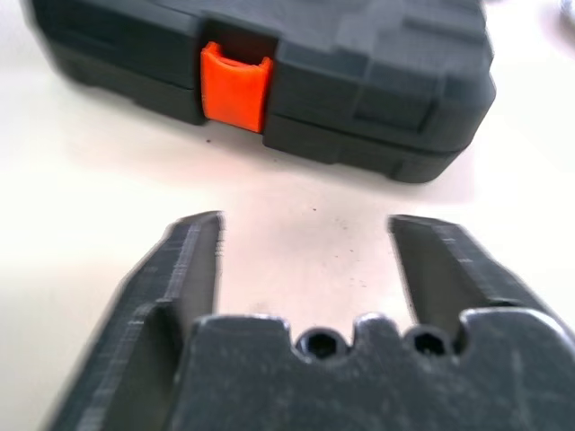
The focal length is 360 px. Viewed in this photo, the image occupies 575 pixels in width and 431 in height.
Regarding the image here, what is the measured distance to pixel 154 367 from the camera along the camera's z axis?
0.064 metres

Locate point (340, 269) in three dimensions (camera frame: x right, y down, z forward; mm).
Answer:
(25, 26, 157)

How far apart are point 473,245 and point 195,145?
14.8 centimetres

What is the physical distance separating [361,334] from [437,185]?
0.154 meters

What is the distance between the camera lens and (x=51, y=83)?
0.662 feet

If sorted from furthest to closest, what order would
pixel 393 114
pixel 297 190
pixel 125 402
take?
pixel 297 190
pixel 393 114
pixel 125 402

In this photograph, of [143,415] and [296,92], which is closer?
[143,415]

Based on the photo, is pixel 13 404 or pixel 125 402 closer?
pixel 125 402

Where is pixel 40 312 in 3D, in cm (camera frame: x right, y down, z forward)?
(-9.1, 3.8, 13.0)

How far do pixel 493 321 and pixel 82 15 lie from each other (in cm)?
20.0

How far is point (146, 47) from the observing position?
16.2 centimetres

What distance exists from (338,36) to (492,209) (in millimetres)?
122

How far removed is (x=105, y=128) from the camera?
0.616 feet

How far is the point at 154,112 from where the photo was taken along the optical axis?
0.650 ft

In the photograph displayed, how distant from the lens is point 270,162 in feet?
0.614

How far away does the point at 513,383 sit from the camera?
0.158 feet

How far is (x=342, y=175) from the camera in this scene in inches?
7.45

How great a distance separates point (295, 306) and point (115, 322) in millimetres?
90

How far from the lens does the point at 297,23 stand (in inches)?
5.93

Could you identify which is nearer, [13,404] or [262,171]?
[13,404]

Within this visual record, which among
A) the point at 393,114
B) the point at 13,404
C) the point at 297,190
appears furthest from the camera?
the point at 297,190

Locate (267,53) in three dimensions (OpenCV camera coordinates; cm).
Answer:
(-0.8, -6.7, 15.0)
